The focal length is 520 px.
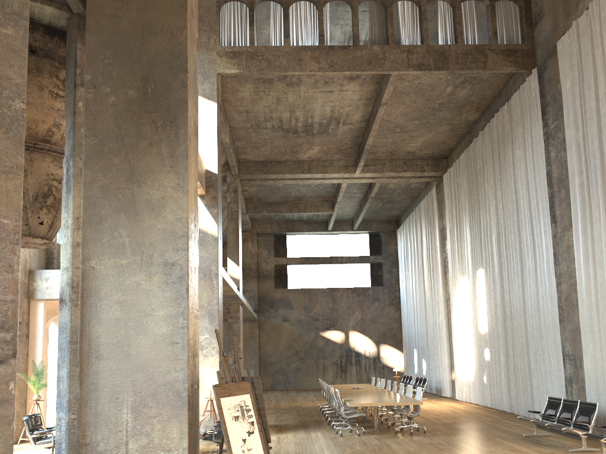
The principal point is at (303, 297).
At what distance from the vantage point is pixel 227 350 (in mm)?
28324

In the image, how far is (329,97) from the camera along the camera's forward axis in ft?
50.3

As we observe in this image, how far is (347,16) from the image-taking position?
1826cm

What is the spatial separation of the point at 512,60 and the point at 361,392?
9.49 m

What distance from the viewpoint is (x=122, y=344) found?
5.20 m

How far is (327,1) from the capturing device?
1330 cm

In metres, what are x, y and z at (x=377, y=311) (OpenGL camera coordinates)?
(4.16, -0.78, -29.13)

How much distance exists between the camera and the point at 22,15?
195 inches

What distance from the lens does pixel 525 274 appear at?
534 inches

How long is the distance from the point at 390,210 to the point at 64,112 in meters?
22.1

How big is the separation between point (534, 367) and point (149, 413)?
1098 centimetres

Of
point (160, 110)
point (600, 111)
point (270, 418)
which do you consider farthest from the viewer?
point (270, 418)

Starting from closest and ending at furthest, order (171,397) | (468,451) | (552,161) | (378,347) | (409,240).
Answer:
1. (171,397)
2. (468,451)
3. (552,161)
4. (409,240)
5. (378,347)

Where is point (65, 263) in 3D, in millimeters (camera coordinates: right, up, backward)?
(-2938, 421, -6448)

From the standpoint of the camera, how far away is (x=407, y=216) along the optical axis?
27.1 metres

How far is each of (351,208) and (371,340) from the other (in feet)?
24.4

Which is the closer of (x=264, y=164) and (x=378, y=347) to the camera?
(x=264, y=164)

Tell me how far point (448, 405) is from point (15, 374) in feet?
51.4

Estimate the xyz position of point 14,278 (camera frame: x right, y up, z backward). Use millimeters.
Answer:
(-2591, 167, -4671)

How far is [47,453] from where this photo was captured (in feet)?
34.1

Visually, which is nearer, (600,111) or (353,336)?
(600,111)

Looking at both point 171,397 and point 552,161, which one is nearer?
point 171,397

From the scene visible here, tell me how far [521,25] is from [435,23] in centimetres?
615
